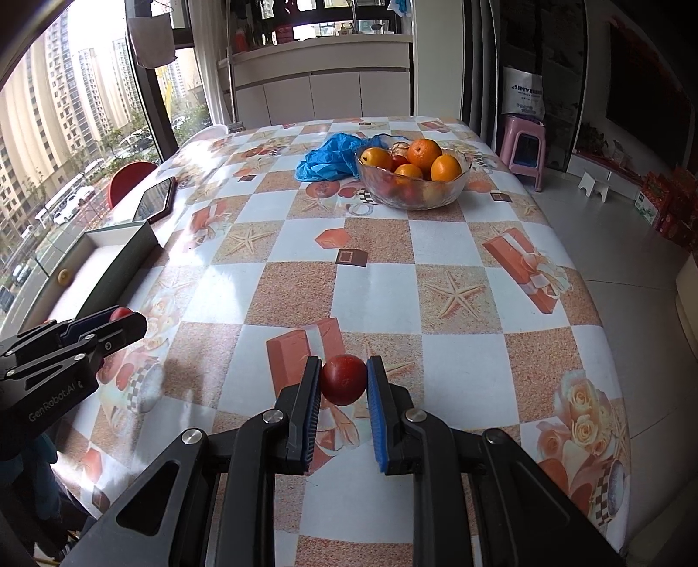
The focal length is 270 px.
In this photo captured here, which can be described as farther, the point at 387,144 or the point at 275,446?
the point at 387,144

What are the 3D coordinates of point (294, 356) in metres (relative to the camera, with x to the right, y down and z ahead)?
(-0.031, 0.039, 0.171)

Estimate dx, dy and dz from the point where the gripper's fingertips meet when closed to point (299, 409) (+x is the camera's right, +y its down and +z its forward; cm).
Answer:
(-1.4, -0.1, -5.1)

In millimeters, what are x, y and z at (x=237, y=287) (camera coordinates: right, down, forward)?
(-89, -9, 216)

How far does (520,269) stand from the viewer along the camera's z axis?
7.84 inches

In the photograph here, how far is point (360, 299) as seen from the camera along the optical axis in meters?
0.197

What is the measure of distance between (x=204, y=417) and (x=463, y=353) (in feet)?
0.575

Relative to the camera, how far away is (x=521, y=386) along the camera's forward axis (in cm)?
14.0

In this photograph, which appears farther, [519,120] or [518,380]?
[519,120]

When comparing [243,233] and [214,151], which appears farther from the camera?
[214,151]

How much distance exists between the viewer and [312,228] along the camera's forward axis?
0.846 ft

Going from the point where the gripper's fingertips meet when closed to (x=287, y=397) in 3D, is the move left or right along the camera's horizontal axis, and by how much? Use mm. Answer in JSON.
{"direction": "left", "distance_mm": 21}

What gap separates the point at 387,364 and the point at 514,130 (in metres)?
1.676

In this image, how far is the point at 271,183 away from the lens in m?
0.335

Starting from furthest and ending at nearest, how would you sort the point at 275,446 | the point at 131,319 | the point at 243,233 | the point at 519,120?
the point at 519,120 → the point at 243,233 → the point at 131,319 → the point at 275,446

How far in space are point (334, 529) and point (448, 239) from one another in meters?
0.242

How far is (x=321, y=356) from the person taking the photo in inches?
6.72

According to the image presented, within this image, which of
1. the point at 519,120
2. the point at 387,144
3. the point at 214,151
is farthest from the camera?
the point at 519,120

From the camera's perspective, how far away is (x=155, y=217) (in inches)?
12.67

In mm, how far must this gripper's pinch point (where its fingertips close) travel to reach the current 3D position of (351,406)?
33

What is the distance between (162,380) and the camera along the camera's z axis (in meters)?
0.163

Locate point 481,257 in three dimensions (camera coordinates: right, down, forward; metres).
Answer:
(0.123, -0.036, 0.214)

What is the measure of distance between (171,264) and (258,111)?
1.589 m

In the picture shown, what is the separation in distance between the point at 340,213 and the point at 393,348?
0.162 metres

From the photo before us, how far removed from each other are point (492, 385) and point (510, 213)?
201 millimetres

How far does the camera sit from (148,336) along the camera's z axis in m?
0.190

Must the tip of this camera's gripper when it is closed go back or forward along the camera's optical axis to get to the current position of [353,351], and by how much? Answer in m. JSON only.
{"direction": "forward", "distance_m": 0.042}
